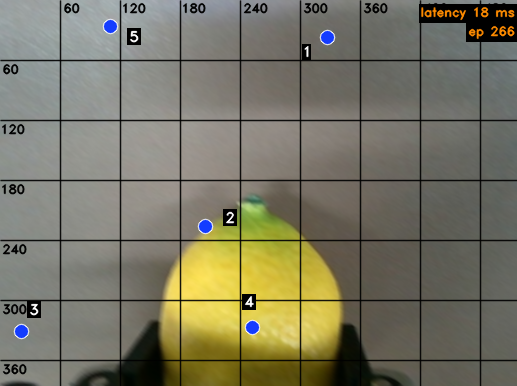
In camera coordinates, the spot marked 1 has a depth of 141 millimeters.
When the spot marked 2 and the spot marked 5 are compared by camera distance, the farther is the spot marked 2.
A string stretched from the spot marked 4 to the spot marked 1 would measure 97 millimeters.
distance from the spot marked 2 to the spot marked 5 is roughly 78 millimeters
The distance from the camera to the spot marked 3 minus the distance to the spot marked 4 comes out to 62 millimeters.
